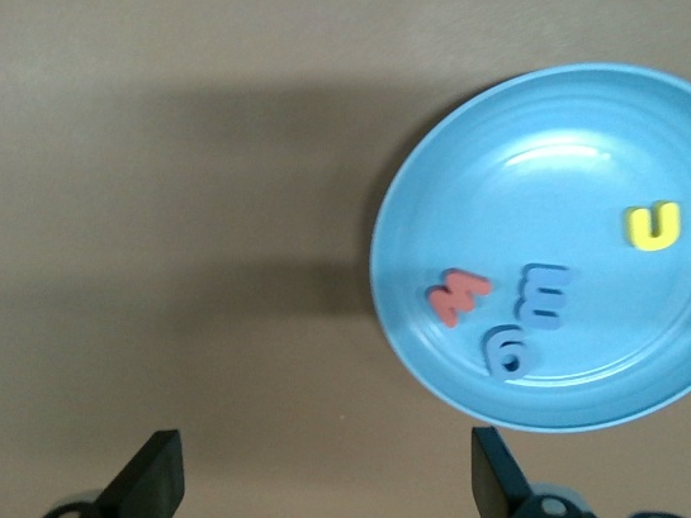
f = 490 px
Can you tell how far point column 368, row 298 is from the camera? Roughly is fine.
The camera is separated from point column 368, row 298 by 291 millimeters.
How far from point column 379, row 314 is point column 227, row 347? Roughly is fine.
Taking depth into account, point column 227, row 347 and point column 379, row 314 are 110 millimeters apart.
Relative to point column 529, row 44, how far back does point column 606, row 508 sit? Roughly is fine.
Point column 606, row 508 sits deeper in the scene than point column 529, row 44, by 82 millimeters.
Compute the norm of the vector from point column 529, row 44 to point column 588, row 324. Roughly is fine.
distance from point column 529, row 44 to point column 588, row 324 is roughly 155 millimeters
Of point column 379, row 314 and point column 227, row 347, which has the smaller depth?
In the depth comparison of point column 379, row 314 and point column 227, row 347, the closer one is point column 379, row 314.
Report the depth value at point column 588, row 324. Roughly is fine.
The z-distance from the camera to point column 588, row 324 is 273 millimeters.
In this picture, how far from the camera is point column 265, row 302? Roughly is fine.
The picture puts point column 265, row 302 at a depth of 301 millimeters.
